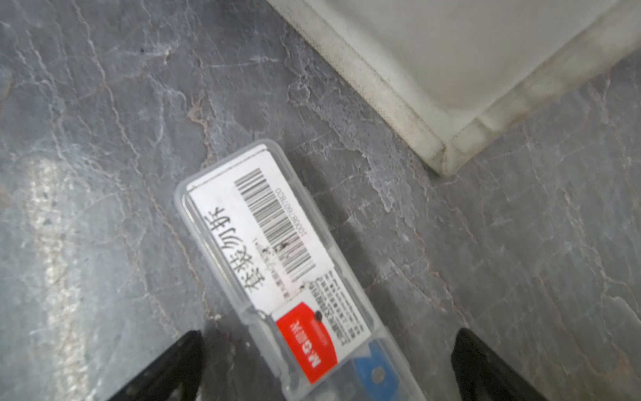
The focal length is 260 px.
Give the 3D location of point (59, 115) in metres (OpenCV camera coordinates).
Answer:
(-0.098, -0.030, 0.098)

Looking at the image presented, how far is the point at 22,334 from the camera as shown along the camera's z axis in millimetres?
87

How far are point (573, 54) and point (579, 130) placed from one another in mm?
114

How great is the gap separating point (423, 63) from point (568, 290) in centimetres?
13.0

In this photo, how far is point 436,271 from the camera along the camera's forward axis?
0.382 feet

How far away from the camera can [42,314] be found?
0.291 feet

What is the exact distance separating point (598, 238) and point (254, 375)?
0.184 meters

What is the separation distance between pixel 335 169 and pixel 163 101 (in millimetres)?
75

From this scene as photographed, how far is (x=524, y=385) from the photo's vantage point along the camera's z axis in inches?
2.65

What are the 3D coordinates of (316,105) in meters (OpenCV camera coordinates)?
(-0.002, -0.040, 0.116)

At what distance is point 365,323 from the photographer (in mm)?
91

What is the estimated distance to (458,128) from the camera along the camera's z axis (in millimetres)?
105

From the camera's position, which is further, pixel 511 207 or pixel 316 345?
pixel 511 207

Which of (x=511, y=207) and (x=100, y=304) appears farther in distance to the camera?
(x=511, y=207)

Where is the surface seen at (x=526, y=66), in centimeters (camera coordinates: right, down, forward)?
(5.9, -3.6, 7.3)

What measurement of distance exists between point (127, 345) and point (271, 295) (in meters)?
0.056

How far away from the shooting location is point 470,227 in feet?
0.401

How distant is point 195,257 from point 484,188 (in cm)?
13.5

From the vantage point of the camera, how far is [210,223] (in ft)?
0.279

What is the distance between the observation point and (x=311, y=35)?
0.115 meters

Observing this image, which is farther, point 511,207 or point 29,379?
point 511,207
